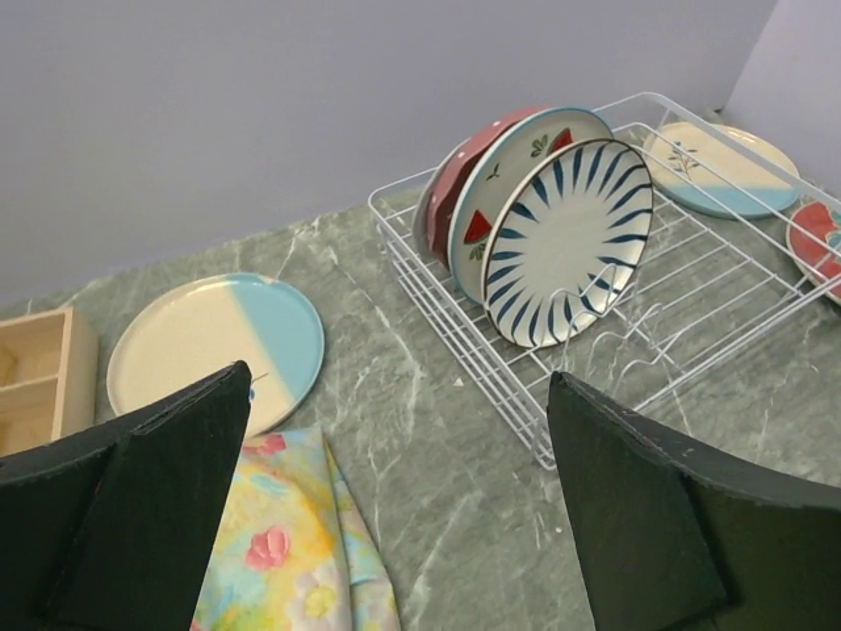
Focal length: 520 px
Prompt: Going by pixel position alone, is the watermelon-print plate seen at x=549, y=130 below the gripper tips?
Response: no

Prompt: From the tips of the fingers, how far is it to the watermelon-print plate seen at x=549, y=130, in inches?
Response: 14.7

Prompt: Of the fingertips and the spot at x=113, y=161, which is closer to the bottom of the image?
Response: the fingertips

